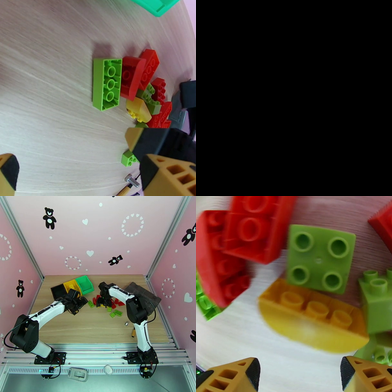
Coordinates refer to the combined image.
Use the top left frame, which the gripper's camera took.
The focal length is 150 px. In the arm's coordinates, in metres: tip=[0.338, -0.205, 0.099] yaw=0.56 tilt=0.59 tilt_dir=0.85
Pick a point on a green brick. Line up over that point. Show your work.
Green brick: at (107, 84)
Spot straight below the gripper: (36, 113)
Offset right in the picture ≈ 0.082 m
Offset up in the picture ≈ 0.027 m
Picture right, in the arm's axes = (cos(yaw), sin(yaw)) = (cos(0.56), sin(0.56)) = (0.847, 0.531)
Picture up, in the arm's axes = (-sin(yaw), cos(yaw)) = (-0.531, 0.847)
Move = offset right * picture right + offset up * picture up = 0.082 * (0.847, 0.531) + 0.027 * (-0.531, 0.847) = (0.055, 0.066) m
New position = tip + move = (0.338, -0.205) + (0.055, 0.066) = (0.393, -0.139) m
Distance to move = sqrt(0.055^2 + 0.066^2) = 0.086 m
Lined up before the move (within 0.02 m)? 0.086 >= 0.02, so no
